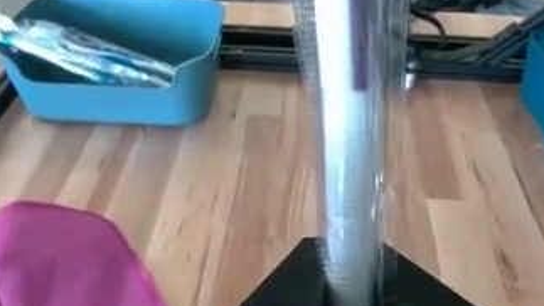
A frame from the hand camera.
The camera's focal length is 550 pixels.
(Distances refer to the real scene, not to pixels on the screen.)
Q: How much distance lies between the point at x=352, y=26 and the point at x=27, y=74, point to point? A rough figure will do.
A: about 50 cm
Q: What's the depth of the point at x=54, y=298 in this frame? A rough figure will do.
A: about 36 cm
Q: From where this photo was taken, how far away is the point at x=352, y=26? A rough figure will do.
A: about 9 cm
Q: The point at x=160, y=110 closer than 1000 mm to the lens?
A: yes
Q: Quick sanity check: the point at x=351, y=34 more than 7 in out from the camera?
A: no
